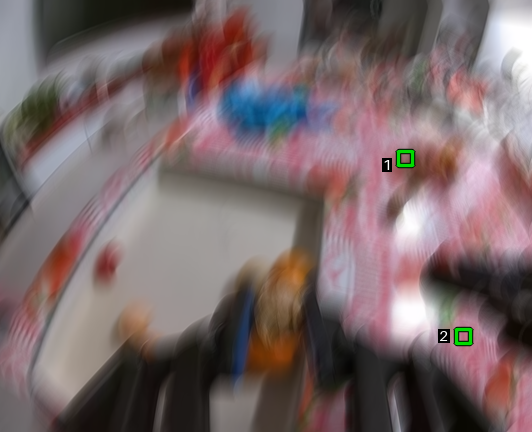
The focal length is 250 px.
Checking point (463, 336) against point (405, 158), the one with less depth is point (463, 336).
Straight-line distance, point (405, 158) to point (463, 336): 0.331 meters.
